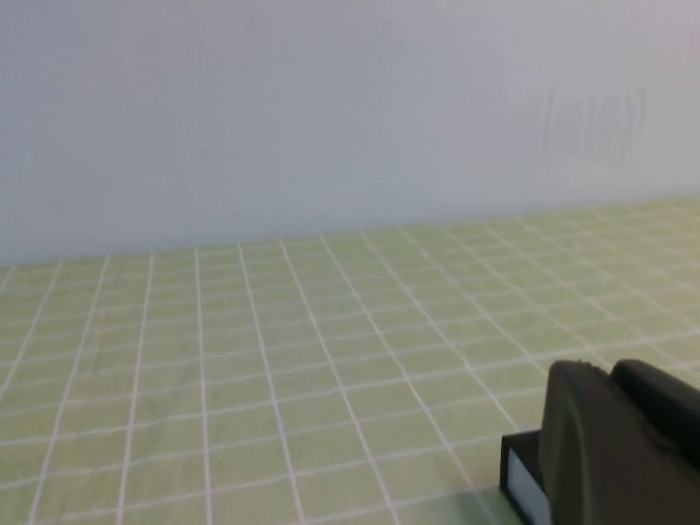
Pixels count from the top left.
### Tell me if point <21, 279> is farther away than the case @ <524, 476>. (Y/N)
Y

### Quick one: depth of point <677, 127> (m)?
Point <677, 127> sits about 0.816m away.

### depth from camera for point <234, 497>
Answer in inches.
It's 15.1in away.

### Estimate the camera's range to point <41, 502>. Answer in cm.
It's about 39.1cm away.

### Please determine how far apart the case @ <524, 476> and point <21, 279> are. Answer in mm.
Approximately 570mm.

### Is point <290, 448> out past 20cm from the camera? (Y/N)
Y

